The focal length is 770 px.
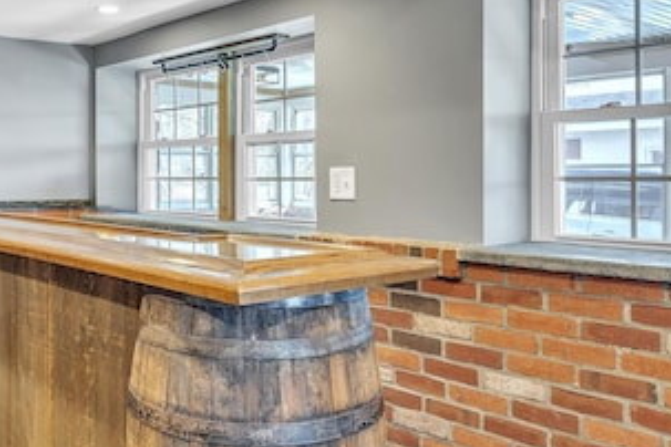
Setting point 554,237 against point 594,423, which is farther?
point 554,237

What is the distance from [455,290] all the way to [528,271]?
269 mm

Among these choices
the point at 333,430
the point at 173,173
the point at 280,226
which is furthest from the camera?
the point at 173,173

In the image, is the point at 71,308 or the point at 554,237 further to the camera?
the point at 554,237

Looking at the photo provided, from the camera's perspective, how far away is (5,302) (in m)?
2.52

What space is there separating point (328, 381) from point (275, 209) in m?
2.27

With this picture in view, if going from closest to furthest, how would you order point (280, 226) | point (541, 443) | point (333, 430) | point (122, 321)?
point (333, 430), point (122, 321), point (541, 443), point (280, 226)

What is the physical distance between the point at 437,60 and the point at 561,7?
43 cm

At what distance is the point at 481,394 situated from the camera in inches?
99.7

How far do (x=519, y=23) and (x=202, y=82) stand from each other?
2.00m

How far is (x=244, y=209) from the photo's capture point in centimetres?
393

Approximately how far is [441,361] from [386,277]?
40.3 inches

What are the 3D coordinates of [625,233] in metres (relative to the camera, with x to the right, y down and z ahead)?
(0.88, 0.03, 2.61)

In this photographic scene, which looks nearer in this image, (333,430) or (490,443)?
(333,430)

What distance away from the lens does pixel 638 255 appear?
2.39 meters

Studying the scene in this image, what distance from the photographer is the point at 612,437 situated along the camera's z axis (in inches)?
88.7

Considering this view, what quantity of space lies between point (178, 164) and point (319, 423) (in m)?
3.05

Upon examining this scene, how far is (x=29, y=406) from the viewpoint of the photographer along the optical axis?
2400mm

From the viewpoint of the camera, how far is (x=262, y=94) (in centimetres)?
386

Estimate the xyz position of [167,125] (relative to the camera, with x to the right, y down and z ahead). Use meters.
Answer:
(-1.01, -0.59, 4.48)

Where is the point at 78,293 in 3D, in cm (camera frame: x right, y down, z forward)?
(-74, 20, 213)

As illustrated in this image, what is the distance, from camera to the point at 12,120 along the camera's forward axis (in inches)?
160

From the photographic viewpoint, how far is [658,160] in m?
2.55
